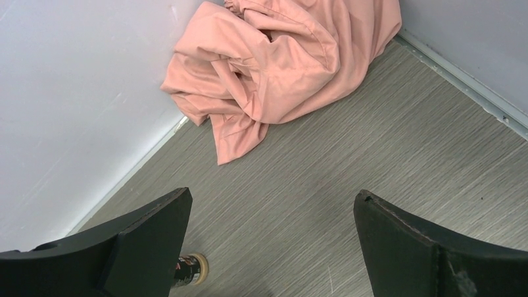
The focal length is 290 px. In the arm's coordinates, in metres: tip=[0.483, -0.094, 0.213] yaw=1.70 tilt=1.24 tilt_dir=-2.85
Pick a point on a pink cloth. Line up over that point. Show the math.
Pink cloth: pixel (273, 56)
Where the gripper would land: (348, 228)
Gap right in the picture ≈ -0.040 m
Gap up in the picture ≈ 0.168 m
Picture right, in the arm's axes = (cos(yaw), sin(yaw)) = (cos(1.70), sin(1.70)) = (-0.129, 0.992)
Picture up, in the arm's axes = (-sin(yaw), cos(yaw)) = (-0.992, -0.129)
Move = gap right × picture right + gap up × picture up = -0.040 × (-0.129, 0.992) + 0.168 × (-0.992, -0.129) = (-0.161, -0.061) m
New position = tip + move = (0.483, -0.094) + (-0.161, -0.061) = (0.322, -0.155) m
Distance to move = √((-0.161)² + (-0.061)²) = 0.172 m
Lined up already (within 0.02 m)? 0.172 ≥ 0.02, so no
